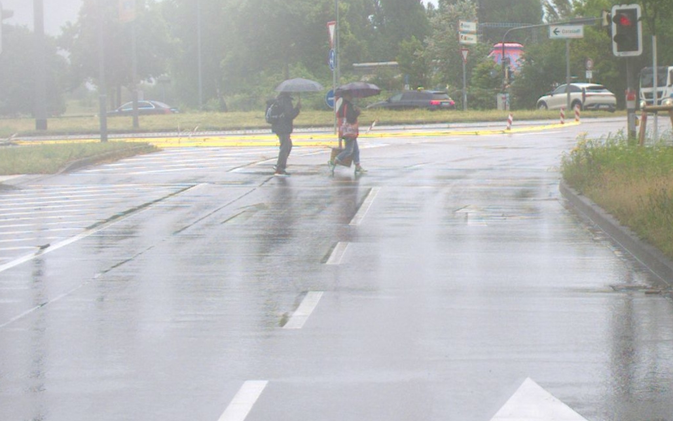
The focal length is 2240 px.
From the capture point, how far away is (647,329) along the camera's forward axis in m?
42.7

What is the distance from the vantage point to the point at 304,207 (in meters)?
41.1

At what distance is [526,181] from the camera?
64453mm

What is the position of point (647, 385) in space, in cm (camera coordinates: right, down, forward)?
(594, 333, 4277)

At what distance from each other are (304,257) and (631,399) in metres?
7.06

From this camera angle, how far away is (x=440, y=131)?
62836 millimetres

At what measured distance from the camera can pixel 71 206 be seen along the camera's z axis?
101 feet

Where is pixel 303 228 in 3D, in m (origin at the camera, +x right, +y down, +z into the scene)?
(-0.60, 0.33, 41.09)

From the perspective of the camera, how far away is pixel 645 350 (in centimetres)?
4266

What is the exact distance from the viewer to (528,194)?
64760 millimetres

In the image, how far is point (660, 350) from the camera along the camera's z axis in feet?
139

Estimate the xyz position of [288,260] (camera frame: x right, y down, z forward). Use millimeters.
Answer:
(-880, 905, 41468)

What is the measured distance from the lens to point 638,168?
3140cm
